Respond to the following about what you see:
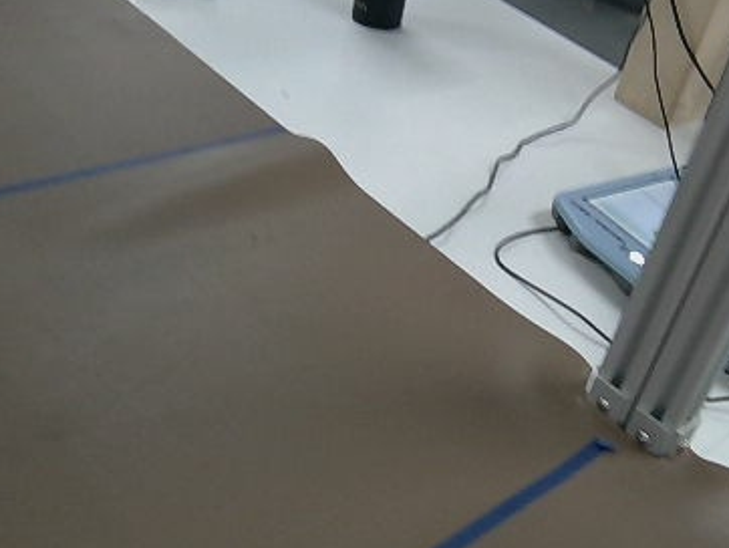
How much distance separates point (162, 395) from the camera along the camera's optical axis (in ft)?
1.777

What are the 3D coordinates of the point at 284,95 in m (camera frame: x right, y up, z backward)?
(-0.090, 0.205, -1.093)

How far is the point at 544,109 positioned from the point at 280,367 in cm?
72.8

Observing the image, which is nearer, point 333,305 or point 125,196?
point 333,305

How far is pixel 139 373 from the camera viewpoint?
55.4 centimetres

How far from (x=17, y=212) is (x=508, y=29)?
91.1 centimetres

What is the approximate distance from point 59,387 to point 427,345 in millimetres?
226

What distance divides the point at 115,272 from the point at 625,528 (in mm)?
358

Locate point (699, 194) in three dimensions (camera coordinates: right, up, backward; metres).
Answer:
(0.179, 0.043, -0.486)

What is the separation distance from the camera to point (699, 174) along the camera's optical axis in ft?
1.585

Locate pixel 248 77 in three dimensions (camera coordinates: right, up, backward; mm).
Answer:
(-133, 228, -1114)

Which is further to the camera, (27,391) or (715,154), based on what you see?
(27,391)

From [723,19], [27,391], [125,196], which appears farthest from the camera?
[723,19]

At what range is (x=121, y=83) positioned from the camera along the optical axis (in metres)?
0.831

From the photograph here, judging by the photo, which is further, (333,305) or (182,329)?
(333,305)

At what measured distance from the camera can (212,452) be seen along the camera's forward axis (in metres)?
0.514

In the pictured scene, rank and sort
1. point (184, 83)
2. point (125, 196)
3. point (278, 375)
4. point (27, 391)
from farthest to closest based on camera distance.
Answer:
1. point (184, 83)
2. point (125, 196)
3. point (278, 375)
4. point (27, 391)

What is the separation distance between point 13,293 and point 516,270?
0.466m

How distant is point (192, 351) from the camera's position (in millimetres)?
575

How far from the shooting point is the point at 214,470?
0.504m

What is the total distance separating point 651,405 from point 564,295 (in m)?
0.324

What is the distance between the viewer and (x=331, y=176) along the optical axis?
0.761 meters

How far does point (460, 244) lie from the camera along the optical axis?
35.69 inches
